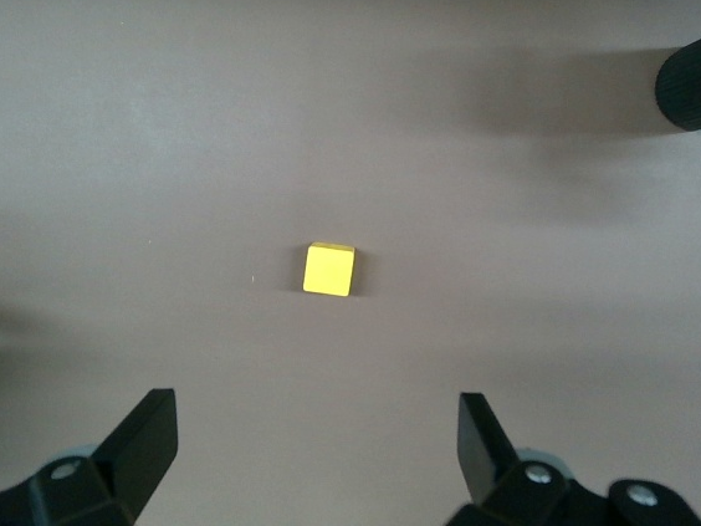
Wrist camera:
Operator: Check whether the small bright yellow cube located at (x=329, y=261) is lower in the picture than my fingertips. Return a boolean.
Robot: False.
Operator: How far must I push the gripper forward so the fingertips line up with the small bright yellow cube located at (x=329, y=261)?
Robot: 35.8cm.
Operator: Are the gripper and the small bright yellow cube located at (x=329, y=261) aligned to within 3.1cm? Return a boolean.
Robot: True
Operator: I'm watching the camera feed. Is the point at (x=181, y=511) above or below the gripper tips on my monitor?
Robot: Below.
